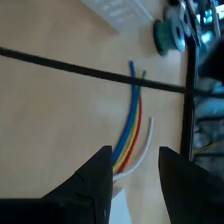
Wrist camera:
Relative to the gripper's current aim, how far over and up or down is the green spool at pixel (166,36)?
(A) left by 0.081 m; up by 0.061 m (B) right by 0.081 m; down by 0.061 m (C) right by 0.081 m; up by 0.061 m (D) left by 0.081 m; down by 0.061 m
(C) right by 0.081 m; up by 0.061 m
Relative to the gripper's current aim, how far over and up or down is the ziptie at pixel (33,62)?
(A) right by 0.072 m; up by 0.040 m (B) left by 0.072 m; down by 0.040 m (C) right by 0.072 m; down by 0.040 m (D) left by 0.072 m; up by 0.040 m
(D) left by 0.072 m; up by 0.040 m
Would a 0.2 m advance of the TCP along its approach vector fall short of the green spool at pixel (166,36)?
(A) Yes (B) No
(A) Yes
